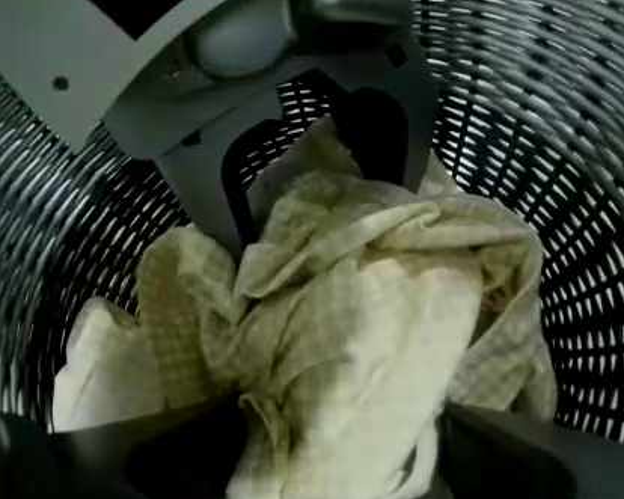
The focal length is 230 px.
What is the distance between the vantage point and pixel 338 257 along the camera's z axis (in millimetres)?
80

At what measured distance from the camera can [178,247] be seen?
0.098 meters

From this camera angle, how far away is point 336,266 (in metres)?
0.079

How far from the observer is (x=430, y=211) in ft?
0.270

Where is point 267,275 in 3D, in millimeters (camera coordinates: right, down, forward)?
(-17, 9, 85)

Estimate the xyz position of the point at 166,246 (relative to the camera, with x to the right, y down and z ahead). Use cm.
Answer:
(-6.7, -0.3, 9.9)

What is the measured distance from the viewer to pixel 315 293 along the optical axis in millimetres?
77

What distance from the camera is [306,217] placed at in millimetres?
94

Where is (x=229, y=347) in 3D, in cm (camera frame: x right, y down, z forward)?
(-3.4, 3.8, 8.5)

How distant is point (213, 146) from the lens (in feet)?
0.260

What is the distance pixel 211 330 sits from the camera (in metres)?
0.090

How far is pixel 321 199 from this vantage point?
9.9cm
